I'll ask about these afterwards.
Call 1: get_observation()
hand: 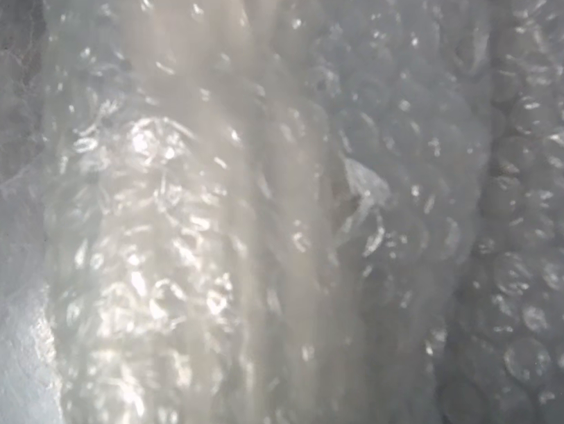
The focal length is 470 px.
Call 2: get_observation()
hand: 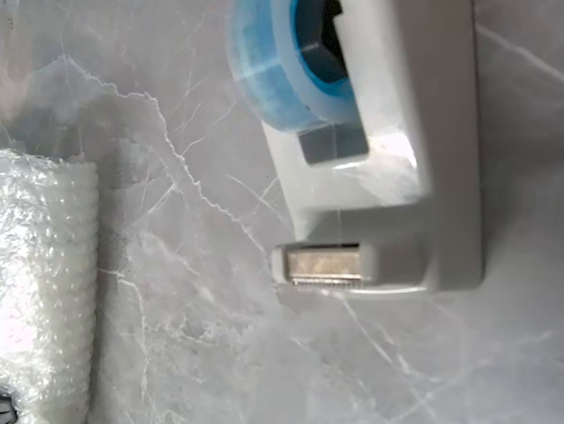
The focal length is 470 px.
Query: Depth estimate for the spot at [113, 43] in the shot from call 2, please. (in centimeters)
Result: 29.8 cm
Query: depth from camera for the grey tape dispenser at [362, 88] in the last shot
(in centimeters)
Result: 12.8 cm
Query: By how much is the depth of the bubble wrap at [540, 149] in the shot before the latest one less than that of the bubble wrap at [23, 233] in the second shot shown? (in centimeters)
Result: 10.8 cm
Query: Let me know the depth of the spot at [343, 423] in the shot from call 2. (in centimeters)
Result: 17.7 cm
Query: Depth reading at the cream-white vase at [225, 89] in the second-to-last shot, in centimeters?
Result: 8.0 cm
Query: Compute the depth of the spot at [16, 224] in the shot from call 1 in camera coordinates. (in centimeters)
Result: 14.4 cm
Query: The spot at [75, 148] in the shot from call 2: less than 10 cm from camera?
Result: no
